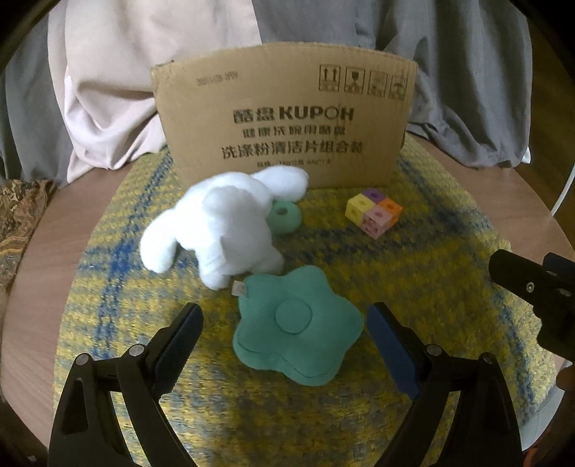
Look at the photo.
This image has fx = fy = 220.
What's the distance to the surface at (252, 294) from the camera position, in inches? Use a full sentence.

From the viewpoint of this photo, the surface at (252, 294) is 5.2 in away.

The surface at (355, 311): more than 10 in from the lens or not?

no

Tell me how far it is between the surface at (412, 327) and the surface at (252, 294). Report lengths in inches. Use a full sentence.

The real-world distance between the surface at (412, 327) and the surface at (252, 294) is approximately 4.6 in.

